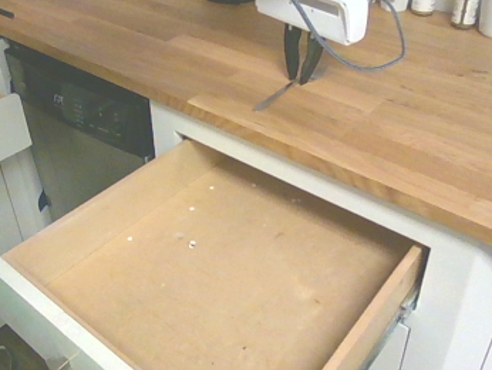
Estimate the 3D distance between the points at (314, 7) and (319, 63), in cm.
9.6
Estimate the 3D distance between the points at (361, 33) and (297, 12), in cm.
10.9
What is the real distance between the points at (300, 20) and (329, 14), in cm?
5.7
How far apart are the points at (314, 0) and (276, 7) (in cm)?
7.9
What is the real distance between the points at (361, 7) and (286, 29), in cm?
14.5
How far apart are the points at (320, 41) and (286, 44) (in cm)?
7.3
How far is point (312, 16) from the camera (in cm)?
84.4
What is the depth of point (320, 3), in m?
0.827
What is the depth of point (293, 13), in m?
0.870
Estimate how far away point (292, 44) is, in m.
0.904
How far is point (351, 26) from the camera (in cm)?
79.3
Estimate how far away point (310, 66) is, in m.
0.889
